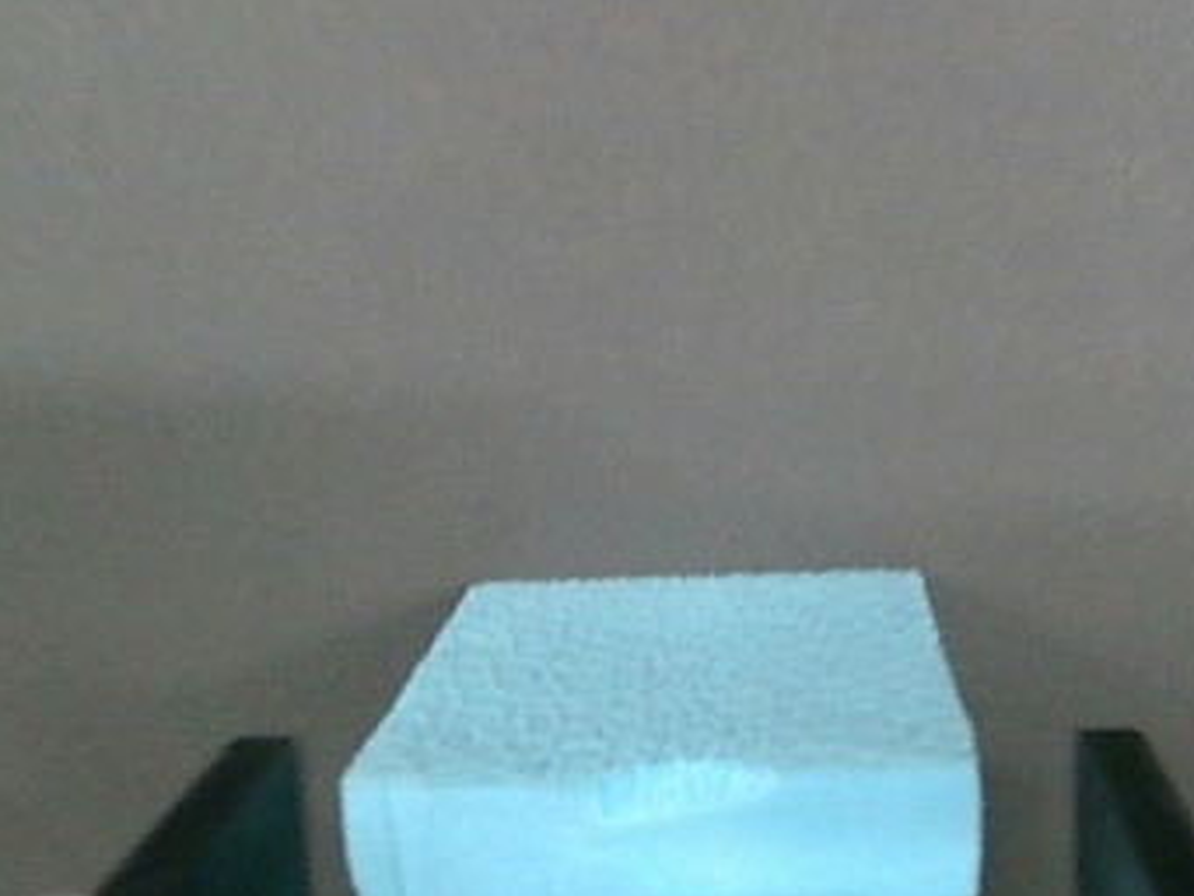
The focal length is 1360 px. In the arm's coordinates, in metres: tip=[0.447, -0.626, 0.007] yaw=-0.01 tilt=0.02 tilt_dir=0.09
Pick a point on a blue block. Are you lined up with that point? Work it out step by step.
Blue block: pixel (667, 813)
Where the gripper would land: (696, 825)
Offset right in the image ≈ 0.000 m
Offset up in the image ≈ 0.021 m
Image right, in the arm's axes = (cos(yaw), sin(yaw)) = (cos(-0.01), sin(-0.01)) = (1.000, -0.010)
Image up, in the arm's axes = (-sin(yaw), cos(yaw)) = (0.010, 1.000)
Move = offset right × image right + offset up × image up = 0.000 × (1.000, -0.010) + 0.021 × (0.010, 1.000) = (0.000, 0.021) m
Goal = tip + move = (0.447, -0.626) + (0.000, 0.021) = (0.447, -0.605) m
Distance to move = √(0.000² + 0.021²) = 0.021 m
Lined up (within 0.02 m)? 0.021 ≥ 0.02, so no
